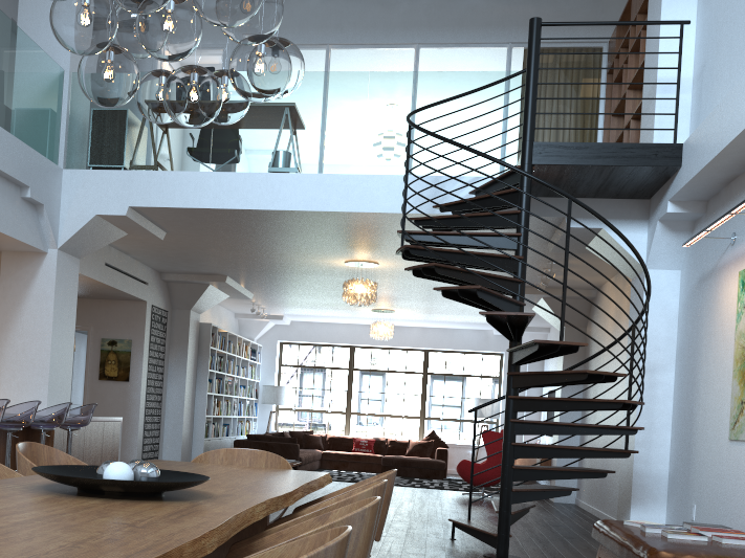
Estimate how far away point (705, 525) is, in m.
6.12
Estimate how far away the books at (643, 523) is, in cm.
617.2
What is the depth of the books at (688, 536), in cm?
557.7
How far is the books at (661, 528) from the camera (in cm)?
584.8
